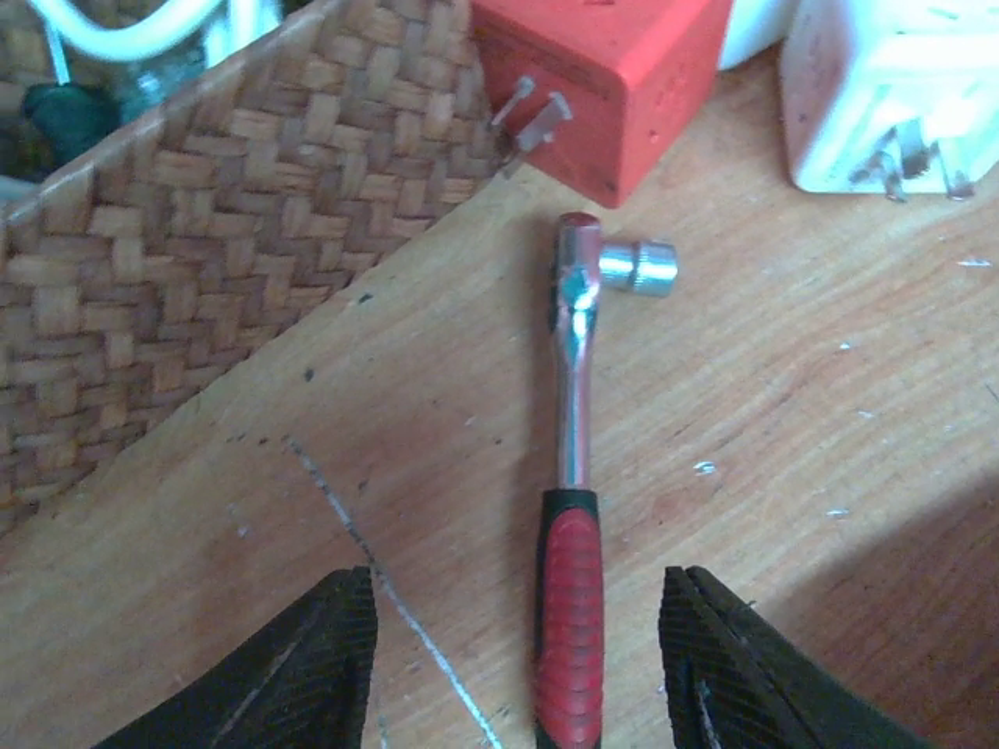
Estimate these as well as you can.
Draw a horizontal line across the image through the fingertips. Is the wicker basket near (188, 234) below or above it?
above
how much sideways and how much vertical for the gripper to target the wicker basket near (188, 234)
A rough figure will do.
0.08 meters left, 0.04 meters up
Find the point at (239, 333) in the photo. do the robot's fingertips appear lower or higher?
lower
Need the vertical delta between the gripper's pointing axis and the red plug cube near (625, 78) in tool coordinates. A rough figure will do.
0.07 meters up
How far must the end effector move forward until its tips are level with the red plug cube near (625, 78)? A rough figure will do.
0.10 meters
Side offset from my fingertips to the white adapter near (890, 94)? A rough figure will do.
0.10 meters right
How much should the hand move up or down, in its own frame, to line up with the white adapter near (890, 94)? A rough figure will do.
0.07 meters up
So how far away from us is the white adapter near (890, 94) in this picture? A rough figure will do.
0.16 meters
